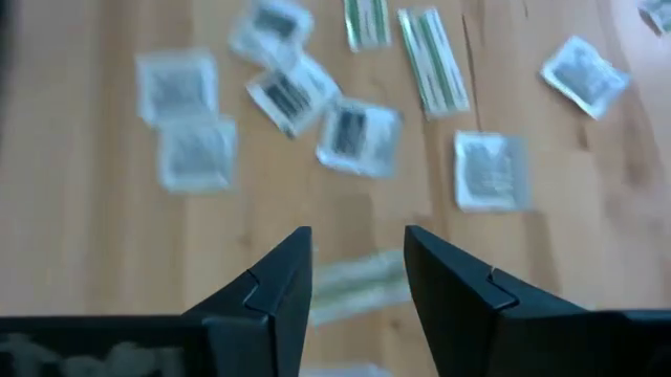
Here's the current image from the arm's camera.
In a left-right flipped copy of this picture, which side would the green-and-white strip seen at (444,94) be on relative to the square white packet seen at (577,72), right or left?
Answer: right
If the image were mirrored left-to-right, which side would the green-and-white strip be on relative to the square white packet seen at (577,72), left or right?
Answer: right
